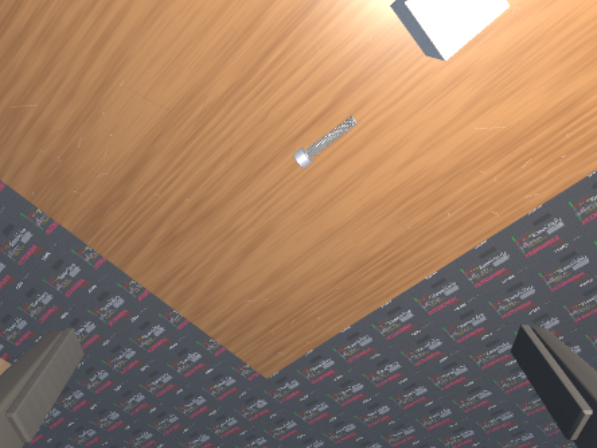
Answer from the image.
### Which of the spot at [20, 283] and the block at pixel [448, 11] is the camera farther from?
The spot at [20, 283].

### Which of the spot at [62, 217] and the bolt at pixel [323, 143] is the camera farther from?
The spot at [62, 217].

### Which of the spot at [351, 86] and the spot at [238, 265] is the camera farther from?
The spot at [238, 265].

